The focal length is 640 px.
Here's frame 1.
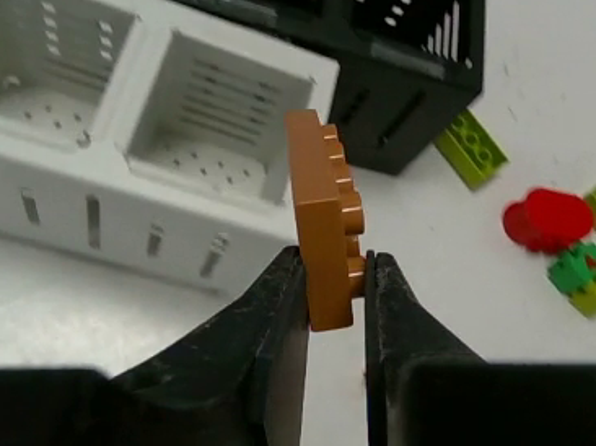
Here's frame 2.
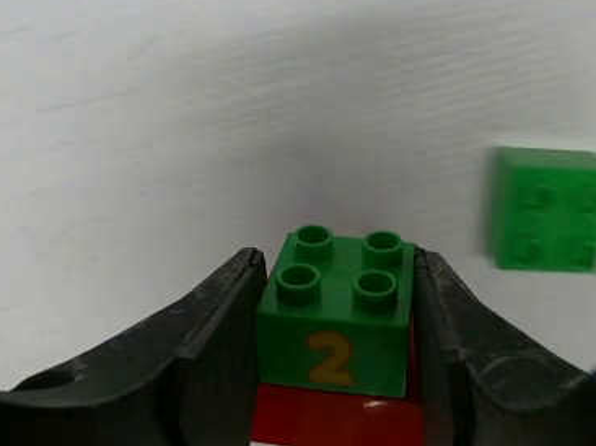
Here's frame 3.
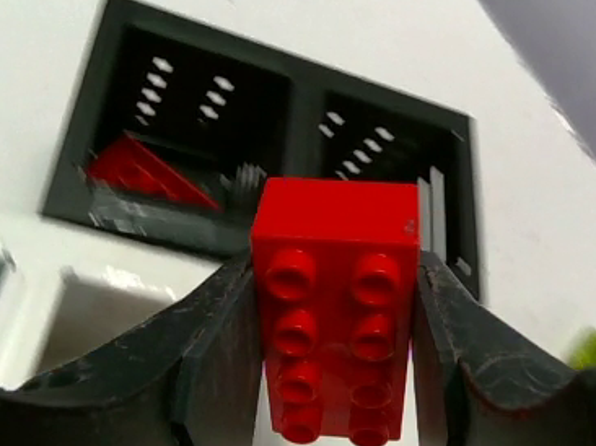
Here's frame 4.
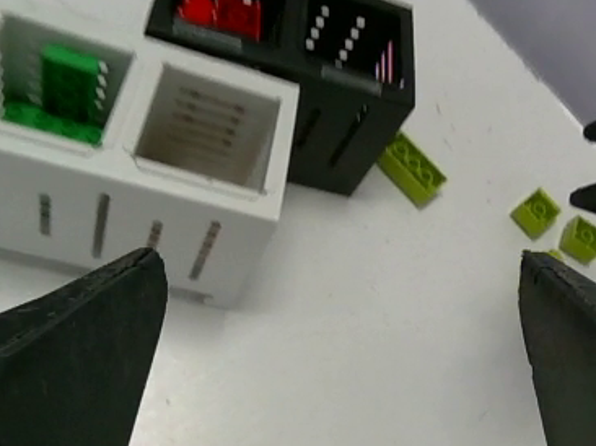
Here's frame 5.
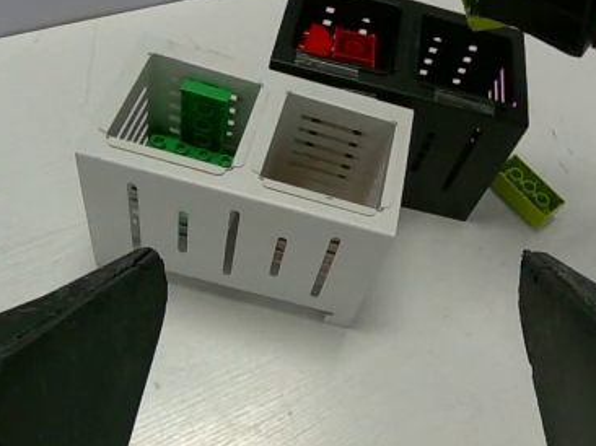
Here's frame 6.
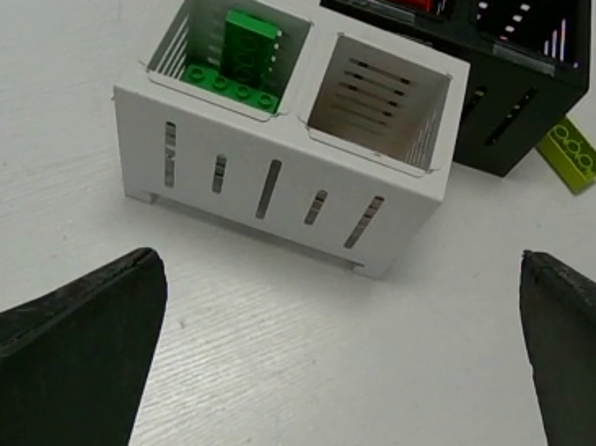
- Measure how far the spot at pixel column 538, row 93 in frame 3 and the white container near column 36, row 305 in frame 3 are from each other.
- 49.8 centimetres.
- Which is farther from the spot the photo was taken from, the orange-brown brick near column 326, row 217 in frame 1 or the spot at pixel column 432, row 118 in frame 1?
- The spot at pixel column 432, row 118 in frame 1.
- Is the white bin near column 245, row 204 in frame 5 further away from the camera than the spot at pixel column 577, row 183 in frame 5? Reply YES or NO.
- NO.
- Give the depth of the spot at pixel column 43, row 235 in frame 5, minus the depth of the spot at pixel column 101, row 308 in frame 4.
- 36.4 centimetres.
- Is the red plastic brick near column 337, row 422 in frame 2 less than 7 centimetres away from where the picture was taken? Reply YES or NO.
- NO.
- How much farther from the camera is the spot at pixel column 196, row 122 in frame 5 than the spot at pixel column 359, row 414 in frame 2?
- 30.9 centimetres.
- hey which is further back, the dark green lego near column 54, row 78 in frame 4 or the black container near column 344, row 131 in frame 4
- The black container.
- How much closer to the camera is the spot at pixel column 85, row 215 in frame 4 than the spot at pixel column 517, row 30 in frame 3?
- 25.8 centimetres.
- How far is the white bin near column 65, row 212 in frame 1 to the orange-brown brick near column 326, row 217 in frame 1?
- 22.8 centimetres.
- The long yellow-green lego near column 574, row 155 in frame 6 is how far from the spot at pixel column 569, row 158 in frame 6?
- 1.3 centimetres.
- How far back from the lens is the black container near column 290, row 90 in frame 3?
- 29.4 centimetres.
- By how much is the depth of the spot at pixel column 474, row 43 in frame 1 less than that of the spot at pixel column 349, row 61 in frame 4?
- 16.6 centimetres.
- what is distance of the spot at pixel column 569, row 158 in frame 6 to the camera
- 51.6 centimetres.
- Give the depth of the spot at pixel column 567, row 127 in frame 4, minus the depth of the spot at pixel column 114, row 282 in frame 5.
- 56.9 centimetres.
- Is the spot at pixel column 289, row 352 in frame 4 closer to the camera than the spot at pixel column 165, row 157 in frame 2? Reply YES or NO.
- NO.
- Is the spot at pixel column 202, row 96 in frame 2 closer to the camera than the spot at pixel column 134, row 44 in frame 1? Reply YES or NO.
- YES.
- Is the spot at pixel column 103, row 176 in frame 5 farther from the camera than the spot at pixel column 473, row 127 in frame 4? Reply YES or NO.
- NO.
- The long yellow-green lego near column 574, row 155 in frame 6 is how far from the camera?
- 52.5 centimetres.
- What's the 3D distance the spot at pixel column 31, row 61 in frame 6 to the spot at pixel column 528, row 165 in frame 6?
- 40.4 centimetres.
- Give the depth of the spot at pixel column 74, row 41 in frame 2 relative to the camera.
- 18.0 centimetres.
